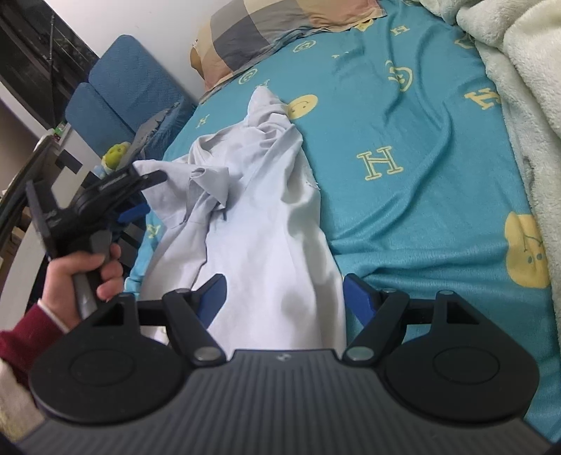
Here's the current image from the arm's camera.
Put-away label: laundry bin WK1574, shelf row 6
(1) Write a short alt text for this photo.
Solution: A pale garment lies on a teal sheet patterned with yellow letters while a person at the left holds a black hand-held tool.
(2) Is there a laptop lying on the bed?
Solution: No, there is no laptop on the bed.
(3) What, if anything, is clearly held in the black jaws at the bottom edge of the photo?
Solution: Nothing clearly held
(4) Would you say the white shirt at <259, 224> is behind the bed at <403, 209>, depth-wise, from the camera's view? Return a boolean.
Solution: true
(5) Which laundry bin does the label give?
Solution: The label gives laundry bin WK1574.
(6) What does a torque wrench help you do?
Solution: It helps you tighten a bolt or nut to a set amount of torque.
